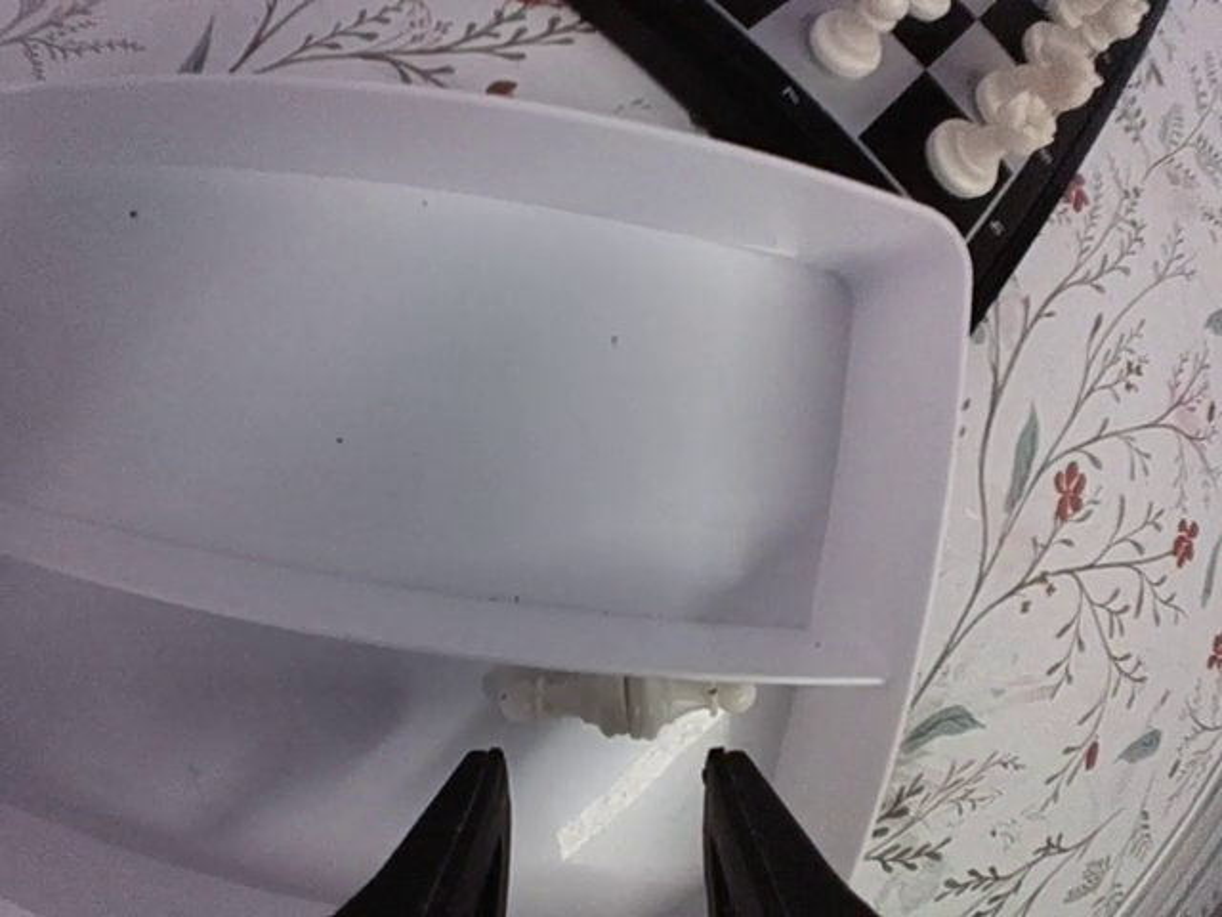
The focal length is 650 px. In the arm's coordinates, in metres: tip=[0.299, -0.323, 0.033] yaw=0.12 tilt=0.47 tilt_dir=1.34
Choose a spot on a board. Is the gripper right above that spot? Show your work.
Board: at (736, 58)
Spot straight below the gripper: (590, 731)
Offset right in the image ≈ 0.029 m
Offset up in the image ≈ 0.129 m
Image right, in the arm's axes = (cos(yaw), sin(yaw)) = (cos(0.12), sin(0.12)) = (0.993, 0.120)
Image up, in the arm's axes = (-sin(yaw), cos(yaw)) = (-0.120, 0.993)
Move = offset right · image right + offset up · image up = 0.029 · (0.993, 0.120) + 0.129 · (-0.120, 0.993) = (0.013, 0.132) m
Target = tip + move = (0.299, -0.323) + (0.013, 0.132) = (0.312, -0.191) m
Length of the move = √(0.013² + 0.132²) = 0.133 m
Lined up (within 0.02 m)? 0.133 ≥ 0.02, so no
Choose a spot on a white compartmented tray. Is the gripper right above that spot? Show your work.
White compartmented tray: at (493, 381)
Spot straight below the gripper: (590, 731)
Offset right in the image ≈ -0.016 m
Offset up in the image ≈ 0.064 m
Image right, in the arm's axes = (cos(yaw), sin(yaw)) = (cos(0.12), sin(0.12)) = (0.993, 0.120)
Image up, in the arm's axes = (-sin(yaw), cos(yaw)) = (-0.120, 0.993)
Move = offset right · image right + offset up · image up = -0.016 · (0.993, 0.120) + 0.064 · (-0.120, 0.993) = (-0.024, 0.062) m
Target = tip + move = (0.299, -0.323) + (-0.024, 0.062) = (0.275, -0.261) m
Length of the move = √((-0.024)² + 0.062²) = 0.066 m
Lined up (within 0.02 m)? 0.066 ≥ 0.02, so no
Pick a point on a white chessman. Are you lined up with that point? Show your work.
White chessman: at (965, 151)
Spot straight below the gripper: (590, 731)
Offset right in the image ≈ 0.076 m
Offset up in the image ≈ 0.112 m
Image right, in the arm's axes = (cos(yaw), sin(yaw)) = (cos(0.12), sin(0.12)) = (0.993, 0.120)
Image up, in the arm's axes = (-sin(yaw), cos(yaw)) = (-0.120, 0.993)
Move = offset right · image right + offset up · image up = 0.076 · (0.993, 0.120) + 0.112 · (-0.120, 0.993) = (0.062, 0.120) m
Target = tip + move = (0.299, -0.323) + (0.062, 0.120) = (0.361, -0.203) m
Length of the move = √(0.062² + 0.120²) = 0.135 m
Lined up (within 0.02 m)? 0.135 ≥ 0.02, so no
